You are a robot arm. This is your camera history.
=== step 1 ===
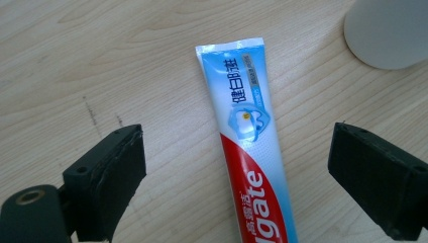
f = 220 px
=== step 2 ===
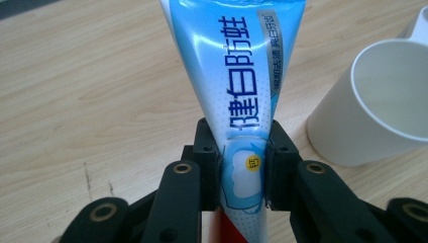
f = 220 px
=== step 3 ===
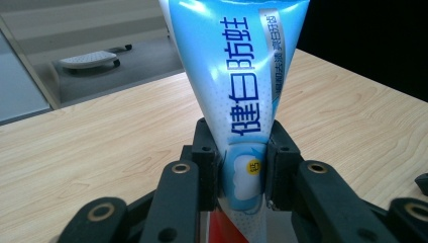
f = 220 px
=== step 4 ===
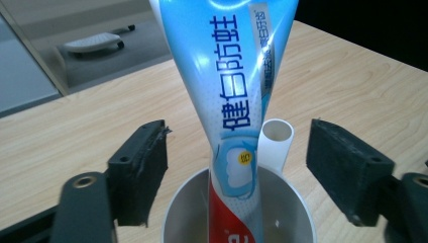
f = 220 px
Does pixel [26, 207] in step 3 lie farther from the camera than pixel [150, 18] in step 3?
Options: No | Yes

No

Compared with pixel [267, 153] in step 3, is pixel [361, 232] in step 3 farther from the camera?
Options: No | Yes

No

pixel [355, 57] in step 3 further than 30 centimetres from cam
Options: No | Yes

Yes

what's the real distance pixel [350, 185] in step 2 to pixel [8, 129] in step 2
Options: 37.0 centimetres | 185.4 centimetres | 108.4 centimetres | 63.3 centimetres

37.0 centimetres

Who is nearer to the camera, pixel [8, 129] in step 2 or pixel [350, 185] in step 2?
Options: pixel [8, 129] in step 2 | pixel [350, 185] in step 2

pixel [350, 185] in step 2

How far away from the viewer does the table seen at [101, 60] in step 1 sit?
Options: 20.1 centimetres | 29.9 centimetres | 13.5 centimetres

20.1 centimetres

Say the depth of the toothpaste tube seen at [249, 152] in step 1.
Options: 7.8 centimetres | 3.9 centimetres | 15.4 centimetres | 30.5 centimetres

15.4 centimetres

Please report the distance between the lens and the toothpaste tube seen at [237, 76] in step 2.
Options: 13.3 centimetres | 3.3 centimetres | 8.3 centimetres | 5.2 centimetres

8.3 centimetres

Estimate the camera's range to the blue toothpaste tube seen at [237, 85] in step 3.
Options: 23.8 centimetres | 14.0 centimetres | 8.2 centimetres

8.2 centimetres

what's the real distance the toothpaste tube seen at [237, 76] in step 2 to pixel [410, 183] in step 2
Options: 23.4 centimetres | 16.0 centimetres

23.4 centimetres

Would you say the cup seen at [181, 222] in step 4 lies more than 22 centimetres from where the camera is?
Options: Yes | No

No

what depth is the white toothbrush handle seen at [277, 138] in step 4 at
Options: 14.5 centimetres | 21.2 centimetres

14.5 centimetres

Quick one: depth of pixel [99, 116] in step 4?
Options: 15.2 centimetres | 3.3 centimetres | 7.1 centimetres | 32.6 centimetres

32.6 centimetres

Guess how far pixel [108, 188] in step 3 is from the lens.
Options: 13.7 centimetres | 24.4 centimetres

24.4 centimetres

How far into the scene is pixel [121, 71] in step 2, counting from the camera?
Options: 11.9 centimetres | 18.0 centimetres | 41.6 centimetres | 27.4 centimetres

27.4 centimetres

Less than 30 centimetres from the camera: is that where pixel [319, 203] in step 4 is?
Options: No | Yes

Yes

